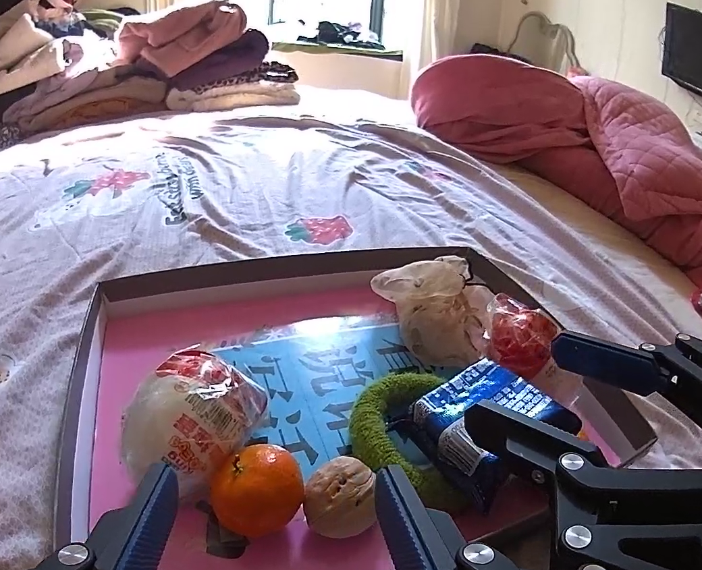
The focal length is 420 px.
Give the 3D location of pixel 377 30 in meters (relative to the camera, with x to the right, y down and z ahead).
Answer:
(0.317, -2.195, 3.100)

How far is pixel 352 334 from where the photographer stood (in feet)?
0.900

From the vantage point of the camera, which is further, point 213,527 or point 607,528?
point 213,527

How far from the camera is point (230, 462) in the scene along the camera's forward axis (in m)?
0.146

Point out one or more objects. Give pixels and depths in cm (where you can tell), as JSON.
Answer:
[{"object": "shallow brown-rimmed tray", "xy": [78, 408], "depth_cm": 16.6}, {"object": "green fuzzy ring", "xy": [375, 435]}, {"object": "red-printed packet", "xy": [520, 334], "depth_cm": 20.8}, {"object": "blue snack packet", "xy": [452, 411], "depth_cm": 17.0}, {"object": "clear bag", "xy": [436, 307]}, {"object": "pink quilt", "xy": [625, 138]}]

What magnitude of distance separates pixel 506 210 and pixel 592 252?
0.459 ft

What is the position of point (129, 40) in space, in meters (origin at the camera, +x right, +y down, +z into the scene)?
(-0.570, -0.735, 0.915)

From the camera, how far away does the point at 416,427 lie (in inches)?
6.91

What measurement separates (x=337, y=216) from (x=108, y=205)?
0.256 m

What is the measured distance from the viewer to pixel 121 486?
0.498 ft

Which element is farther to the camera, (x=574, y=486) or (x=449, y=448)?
(x=449, y=448)

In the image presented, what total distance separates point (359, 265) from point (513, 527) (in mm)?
223

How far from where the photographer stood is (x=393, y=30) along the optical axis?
2.929 m

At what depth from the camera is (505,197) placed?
57.0 centimetres

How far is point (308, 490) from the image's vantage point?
0.484 ft

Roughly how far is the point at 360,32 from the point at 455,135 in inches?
101.71

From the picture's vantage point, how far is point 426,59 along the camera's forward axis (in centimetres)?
256.5

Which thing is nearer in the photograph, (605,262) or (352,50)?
(605,262)
